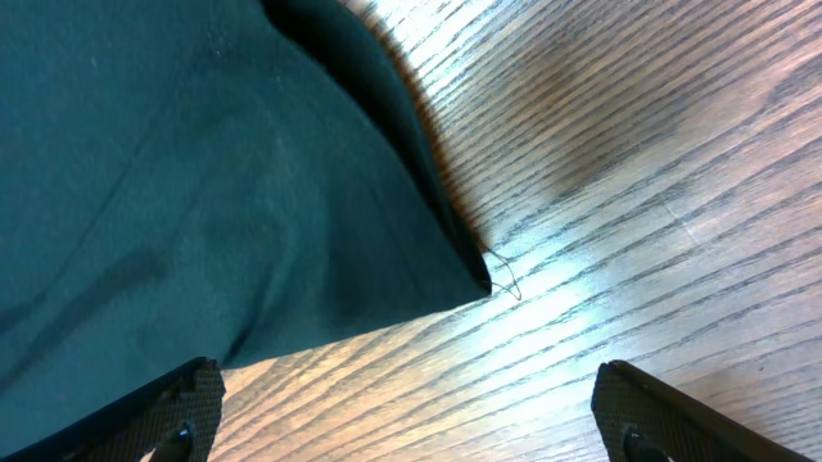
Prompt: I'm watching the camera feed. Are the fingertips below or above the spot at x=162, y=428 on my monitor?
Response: above

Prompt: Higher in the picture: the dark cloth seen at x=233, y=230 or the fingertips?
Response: the dark cloth seen at x=233, y=230

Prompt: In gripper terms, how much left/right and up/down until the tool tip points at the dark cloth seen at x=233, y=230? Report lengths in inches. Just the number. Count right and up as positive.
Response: -2.6, 0.2

